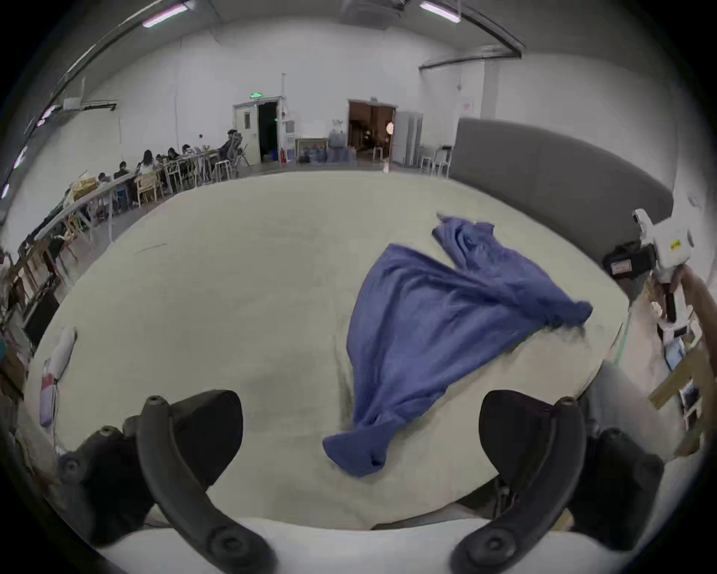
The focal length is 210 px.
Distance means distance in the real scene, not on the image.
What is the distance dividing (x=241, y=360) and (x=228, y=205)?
67.9 centimetres

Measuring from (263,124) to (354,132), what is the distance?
309.2 centimetres

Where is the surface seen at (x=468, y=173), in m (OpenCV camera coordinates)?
(0.783, -0.817, 1.257)

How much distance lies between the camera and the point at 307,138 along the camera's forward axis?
5.138m

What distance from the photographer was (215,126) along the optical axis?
164.04 inches

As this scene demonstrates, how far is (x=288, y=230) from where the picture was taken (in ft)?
1.567

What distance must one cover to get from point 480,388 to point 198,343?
34.9 centimetres

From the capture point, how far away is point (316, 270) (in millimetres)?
357

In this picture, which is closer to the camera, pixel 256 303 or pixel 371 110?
pixel 256 303

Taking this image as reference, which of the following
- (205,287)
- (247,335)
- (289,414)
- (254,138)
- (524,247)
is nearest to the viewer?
(289,414)

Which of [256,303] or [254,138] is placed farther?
[254,138]

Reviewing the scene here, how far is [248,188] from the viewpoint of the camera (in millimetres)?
859

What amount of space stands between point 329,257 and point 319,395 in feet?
0.847

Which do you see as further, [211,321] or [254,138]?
[254,138]

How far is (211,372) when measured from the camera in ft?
0.627

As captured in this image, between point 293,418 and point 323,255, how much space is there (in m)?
0.293

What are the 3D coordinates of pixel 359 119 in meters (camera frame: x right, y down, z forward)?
(0.020, -5.778, 5.861)

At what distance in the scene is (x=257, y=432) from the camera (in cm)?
15.3

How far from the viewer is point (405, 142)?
5596 millimetres

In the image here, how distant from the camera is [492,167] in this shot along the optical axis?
40.81 inches

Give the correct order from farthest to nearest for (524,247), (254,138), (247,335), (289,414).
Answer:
(254,138) > (524,247) > (247,335) > (289,414)

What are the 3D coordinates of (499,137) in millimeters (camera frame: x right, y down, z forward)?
(862, -922, 905)

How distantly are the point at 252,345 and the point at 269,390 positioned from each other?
6.5 cm
